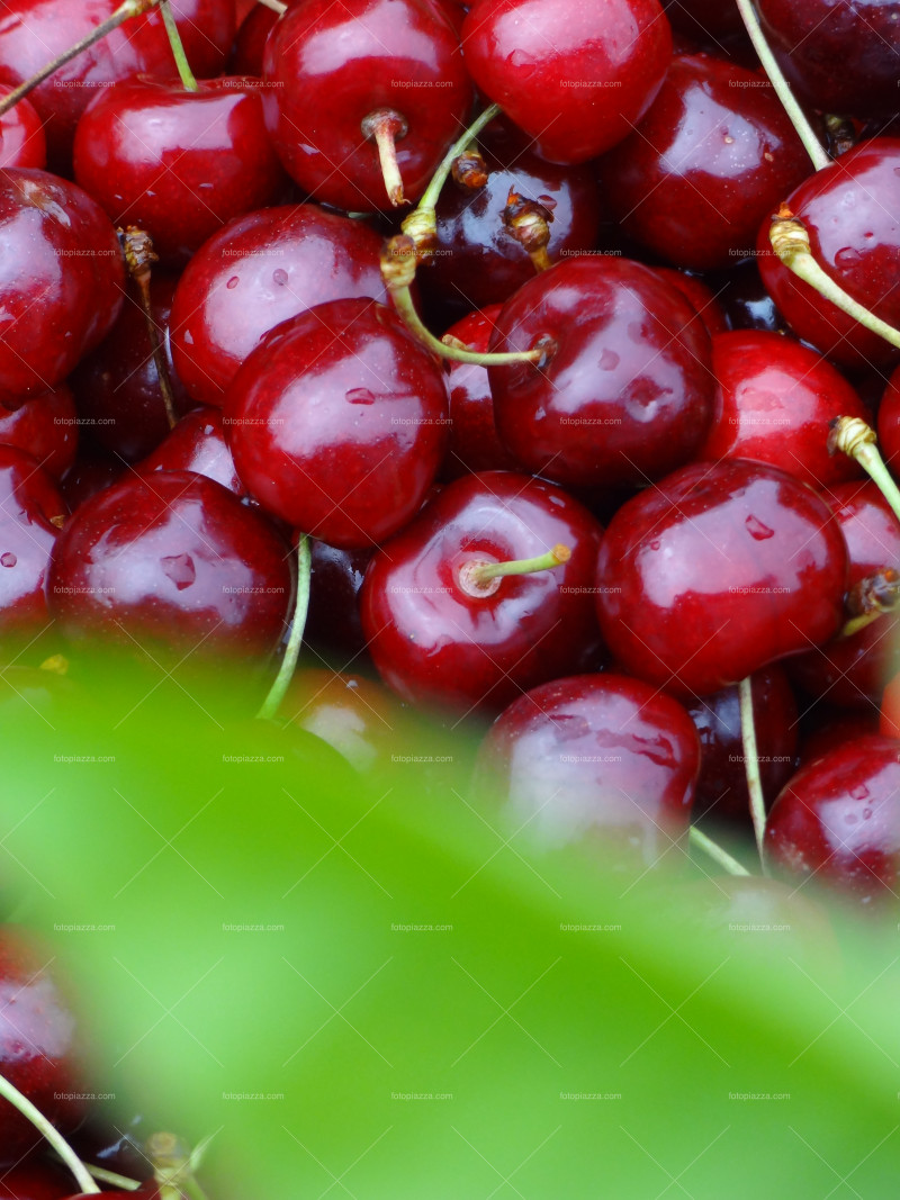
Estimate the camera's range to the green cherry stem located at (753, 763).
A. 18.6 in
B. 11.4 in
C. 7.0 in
C. 7.0 in
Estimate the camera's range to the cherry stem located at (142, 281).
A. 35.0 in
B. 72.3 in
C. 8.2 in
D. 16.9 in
C. 8.2 in
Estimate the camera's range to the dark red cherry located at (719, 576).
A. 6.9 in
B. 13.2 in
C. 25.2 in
A. 6.9 in
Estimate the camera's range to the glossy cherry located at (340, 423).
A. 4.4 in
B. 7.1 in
B. 7.1 in
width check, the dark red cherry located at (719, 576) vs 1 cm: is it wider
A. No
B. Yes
B. Yes
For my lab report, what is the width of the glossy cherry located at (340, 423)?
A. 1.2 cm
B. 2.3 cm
B. 2.3 cm
